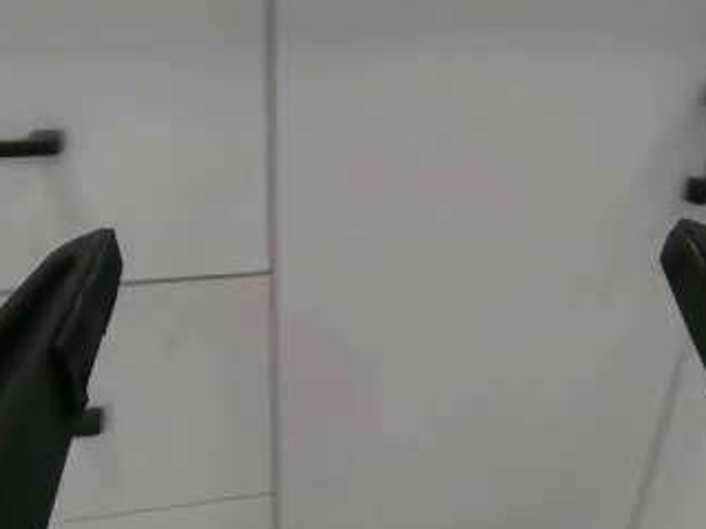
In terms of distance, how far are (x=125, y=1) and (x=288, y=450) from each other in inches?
14.90

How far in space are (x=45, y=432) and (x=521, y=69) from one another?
1.650 feet

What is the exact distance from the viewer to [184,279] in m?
0.541

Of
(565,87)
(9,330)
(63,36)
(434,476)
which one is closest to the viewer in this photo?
(9,330)

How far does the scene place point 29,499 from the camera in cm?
9.1

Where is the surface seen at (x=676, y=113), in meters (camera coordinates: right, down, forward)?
(0.263, -0.122, 0.594)

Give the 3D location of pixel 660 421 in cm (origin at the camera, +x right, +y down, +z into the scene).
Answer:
(31.4, 16.0, 73.4)

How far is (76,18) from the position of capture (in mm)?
453

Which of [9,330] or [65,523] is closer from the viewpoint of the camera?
[9,330]

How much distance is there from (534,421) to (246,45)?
434 millimetres

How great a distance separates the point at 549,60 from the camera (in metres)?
0.545

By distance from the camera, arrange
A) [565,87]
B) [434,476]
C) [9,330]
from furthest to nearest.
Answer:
1. [434,476]
2. [565,87]
3. [9,330]

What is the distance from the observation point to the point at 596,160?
0.591 m

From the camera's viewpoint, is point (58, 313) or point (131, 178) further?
point (131, 178)

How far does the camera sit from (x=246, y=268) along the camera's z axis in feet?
1.803

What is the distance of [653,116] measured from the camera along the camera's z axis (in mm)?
588

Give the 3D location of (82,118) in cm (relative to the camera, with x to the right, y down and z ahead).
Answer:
(-17.7, -9.6, 47.8)

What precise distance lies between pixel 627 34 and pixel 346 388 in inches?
14.03

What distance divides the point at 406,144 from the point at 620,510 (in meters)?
0.492

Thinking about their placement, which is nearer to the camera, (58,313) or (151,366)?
(58,313)

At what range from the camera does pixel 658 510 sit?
793 millimetres

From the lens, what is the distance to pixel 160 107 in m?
0.487
